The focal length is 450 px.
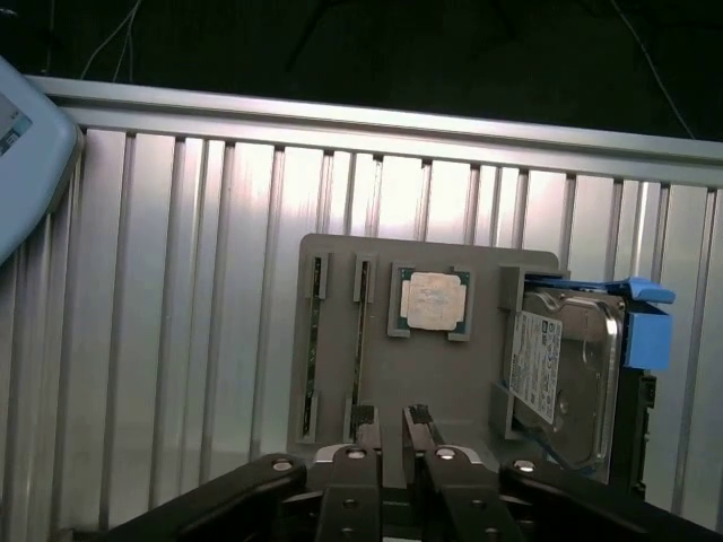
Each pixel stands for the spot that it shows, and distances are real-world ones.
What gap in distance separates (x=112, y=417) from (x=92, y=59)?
3.849 ft

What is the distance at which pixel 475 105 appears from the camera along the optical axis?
3.767ft

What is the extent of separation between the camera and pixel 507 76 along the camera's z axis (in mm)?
1152

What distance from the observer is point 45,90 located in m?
0.346

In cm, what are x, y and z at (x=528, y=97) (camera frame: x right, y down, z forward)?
(43.8, -46.8, 115.4)

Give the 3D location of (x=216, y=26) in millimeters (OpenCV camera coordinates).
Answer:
(-374, -651, 1146)

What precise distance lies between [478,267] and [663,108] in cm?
116.6

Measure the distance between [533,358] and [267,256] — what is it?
0.212 metres

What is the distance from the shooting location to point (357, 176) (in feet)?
1.174

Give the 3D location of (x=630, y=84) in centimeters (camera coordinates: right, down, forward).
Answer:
(71.7, -51.1, 116.6)

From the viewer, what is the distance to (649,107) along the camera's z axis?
1.166m

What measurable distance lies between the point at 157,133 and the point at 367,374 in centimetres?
25.5

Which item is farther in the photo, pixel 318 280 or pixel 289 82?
pixel 289 82

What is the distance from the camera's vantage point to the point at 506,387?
337 millimetres

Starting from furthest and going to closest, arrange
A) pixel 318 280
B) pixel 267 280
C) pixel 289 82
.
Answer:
pixel 289 82 > pixel 267 280 > pixel 318 280

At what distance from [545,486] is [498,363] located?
10.60 inches

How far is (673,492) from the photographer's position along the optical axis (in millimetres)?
370

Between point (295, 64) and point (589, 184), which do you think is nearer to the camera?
point (589, 184)

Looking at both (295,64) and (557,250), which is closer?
(557,250)

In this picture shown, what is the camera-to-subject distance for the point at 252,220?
1.169 ft

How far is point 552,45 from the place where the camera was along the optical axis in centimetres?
115.9

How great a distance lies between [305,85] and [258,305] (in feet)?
3.081

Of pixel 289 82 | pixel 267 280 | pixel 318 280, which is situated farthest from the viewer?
pixel 289 82
